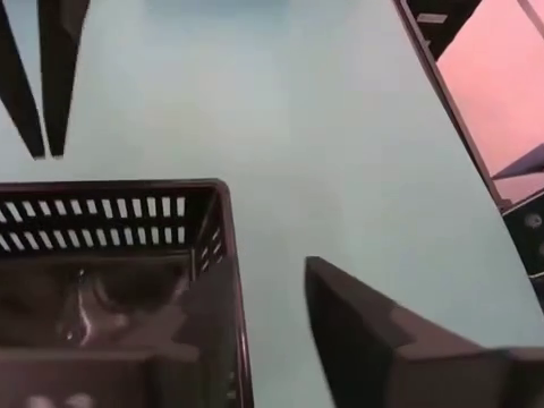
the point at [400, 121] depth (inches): 11.9
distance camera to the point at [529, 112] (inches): 56.0
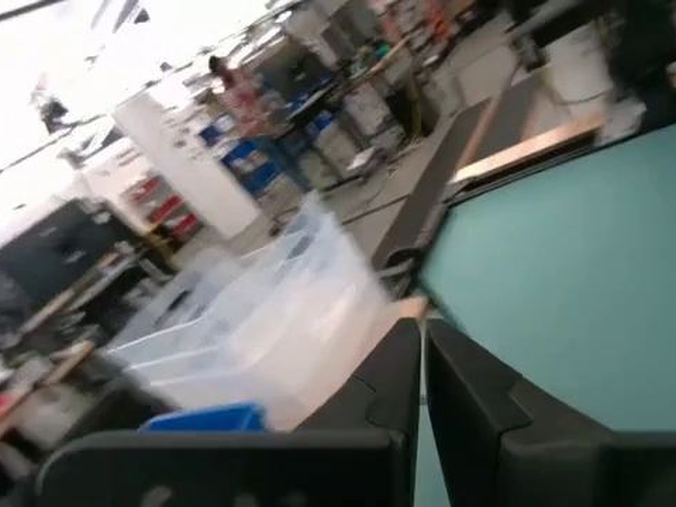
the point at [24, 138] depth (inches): 157.0
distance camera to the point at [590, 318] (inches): 17.6
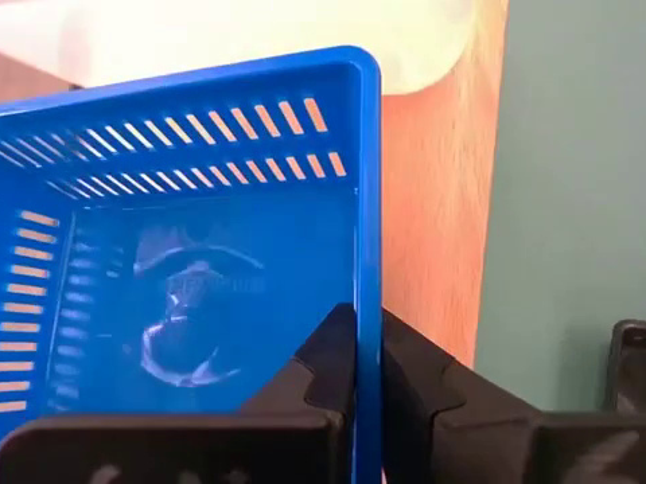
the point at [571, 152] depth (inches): 11.8
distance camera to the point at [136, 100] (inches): 5.4
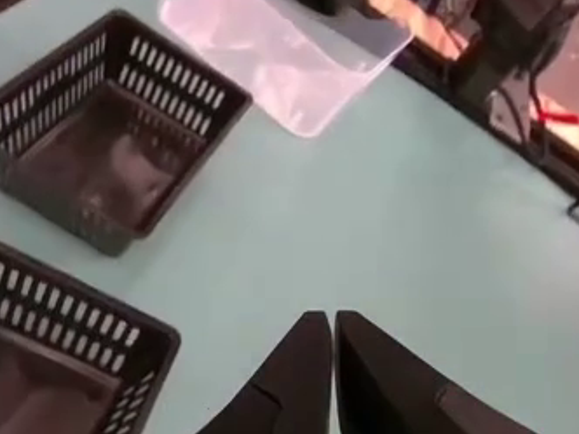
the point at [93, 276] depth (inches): 12.8
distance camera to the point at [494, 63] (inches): 22.7
